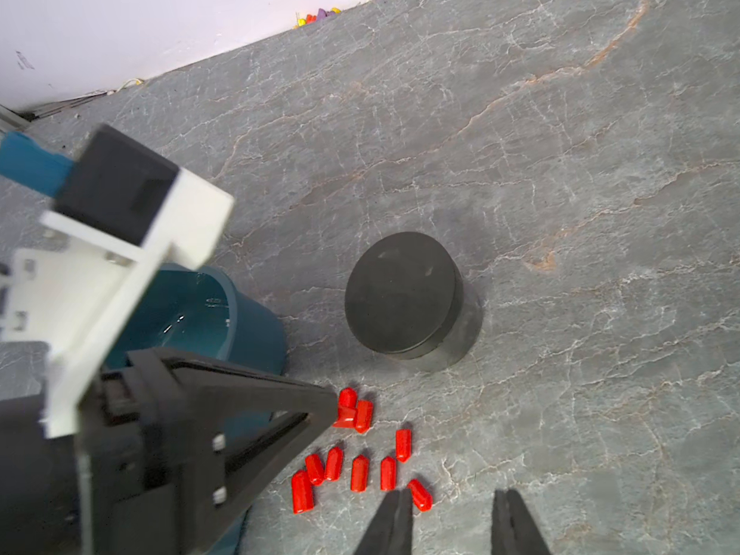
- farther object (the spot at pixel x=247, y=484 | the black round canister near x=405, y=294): The black round canister near x=405, y=294.
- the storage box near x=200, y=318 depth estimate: 14.2 in.
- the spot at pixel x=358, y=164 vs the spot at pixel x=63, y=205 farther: The spot at pixel x=358, y=164.
